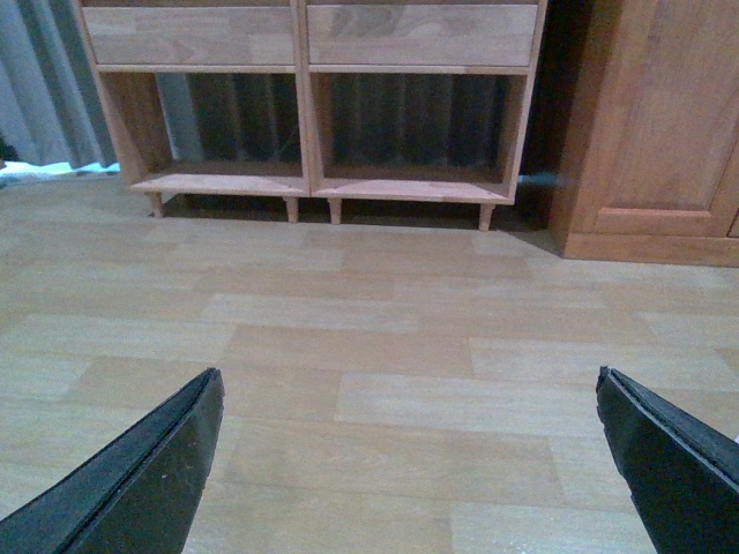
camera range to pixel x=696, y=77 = 0.987 metres
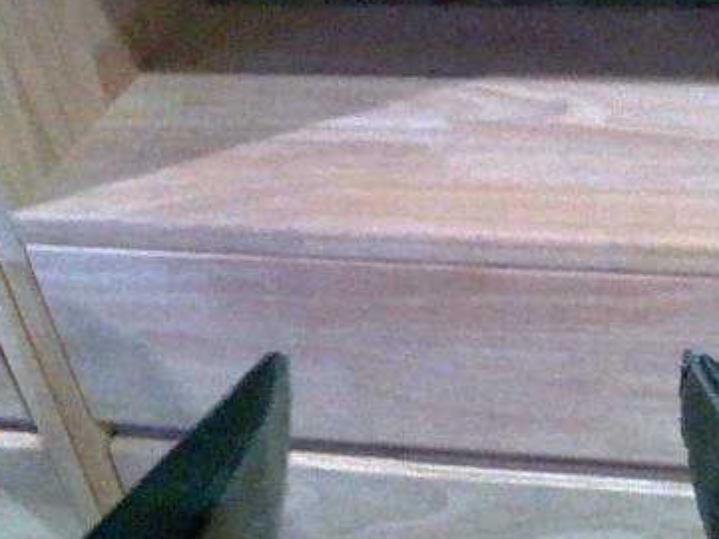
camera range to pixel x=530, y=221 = 0.366 metres
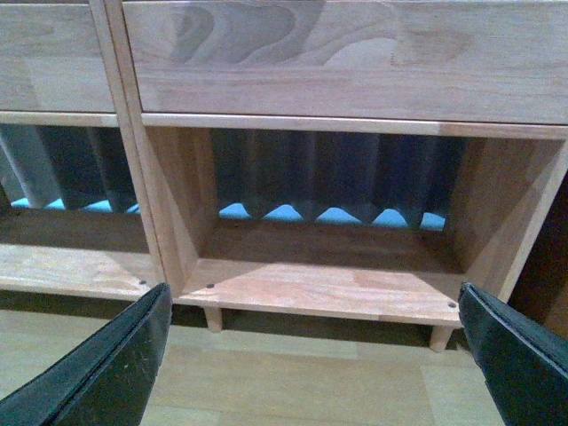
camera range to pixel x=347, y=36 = 0.390 metres
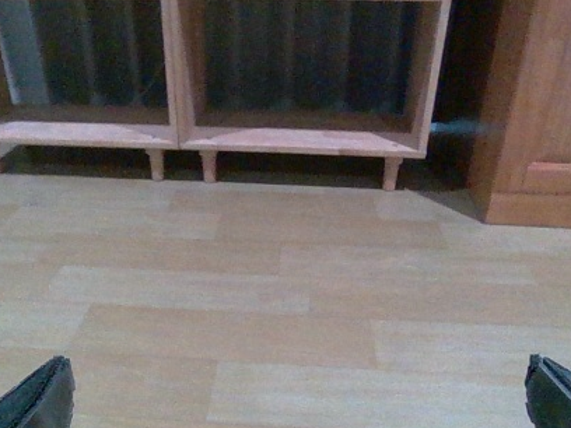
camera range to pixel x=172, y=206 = 1.274 metres
